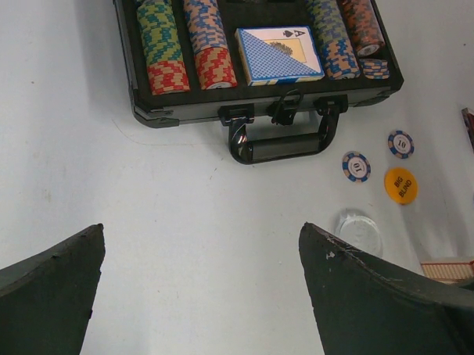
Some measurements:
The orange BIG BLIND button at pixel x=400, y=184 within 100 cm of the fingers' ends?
yes
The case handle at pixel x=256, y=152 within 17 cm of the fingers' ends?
no
